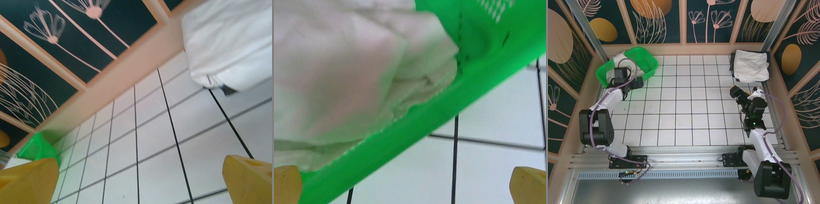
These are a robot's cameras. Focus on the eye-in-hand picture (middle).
displacement to the crumpled t-shirt seen at (312, 66), fingertip origin, gripper axes
A. 3 inches to the right, 1 inch down and 3 inches forward B. 3 inches to the left, 1 inch up and 3 inches forward C. 3 inches to the left, 1 inch down and 3 inches forward D. 3 inches to the right, 1 inch up and 3 inches forward
B.
